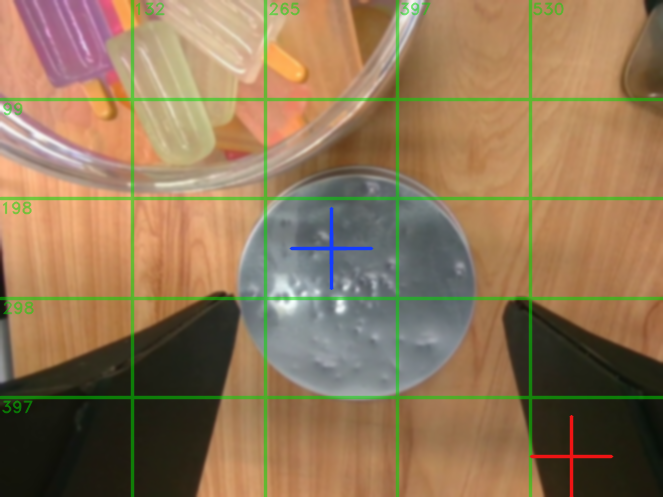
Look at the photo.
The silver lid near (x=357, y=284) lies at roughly 15 centimetres from the camera.
